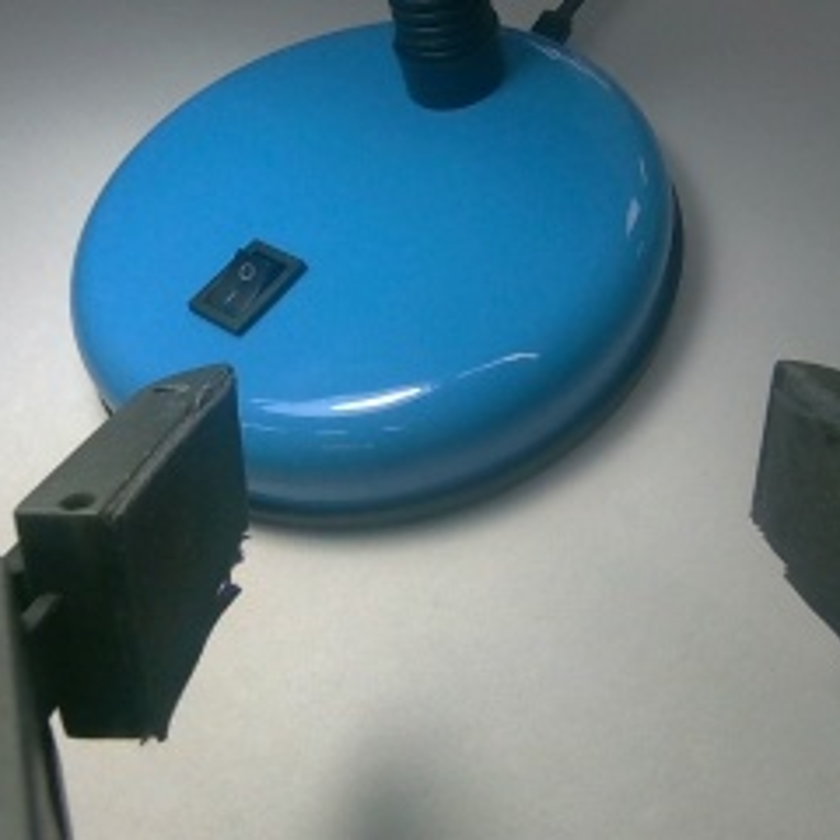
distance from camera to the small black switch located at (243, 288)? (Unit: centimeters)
Estimated at 15.5 centimeters.

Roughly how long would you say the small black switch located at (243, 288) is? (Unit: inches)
0.8 inches or so.

